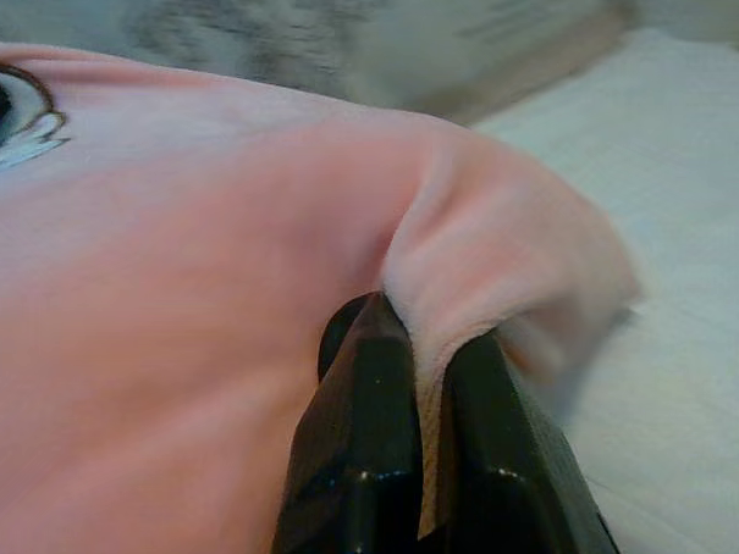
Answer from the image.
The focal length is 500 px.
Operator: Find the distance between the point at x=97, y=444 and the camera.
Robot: approx. 2.9 in
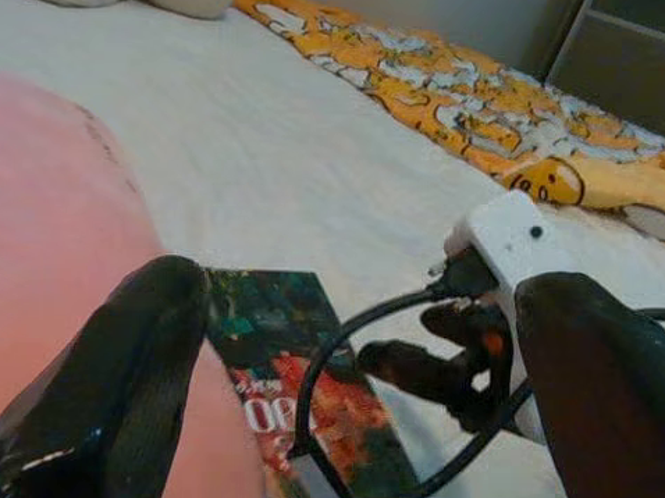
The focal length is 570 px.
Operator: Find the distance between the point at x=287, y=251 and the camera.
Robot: approx. 20.3 in
